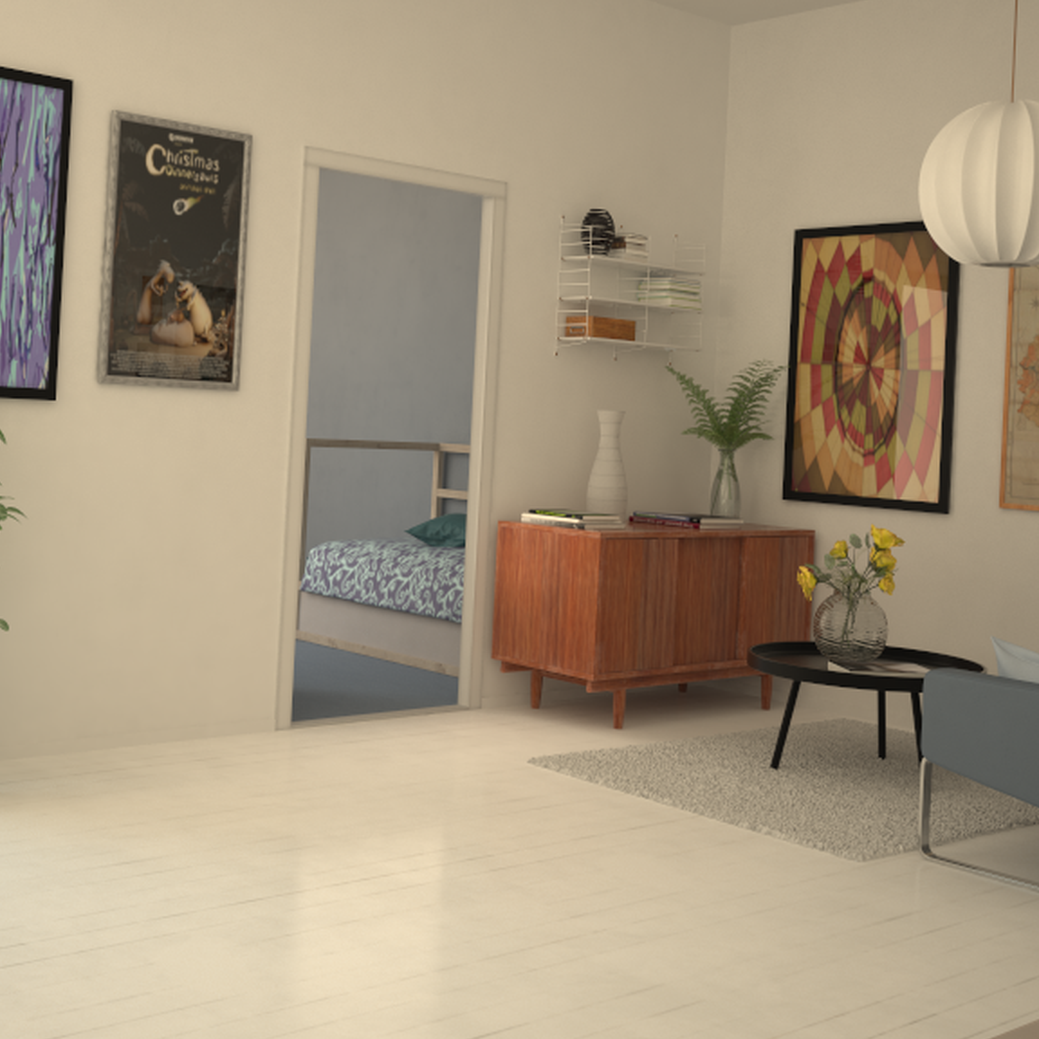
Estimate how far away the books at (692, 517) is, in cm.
644.3
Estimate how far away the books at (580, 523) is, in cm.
605.9
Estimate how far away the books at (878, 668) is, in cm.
511.5
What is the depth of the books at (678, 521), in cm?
644.9
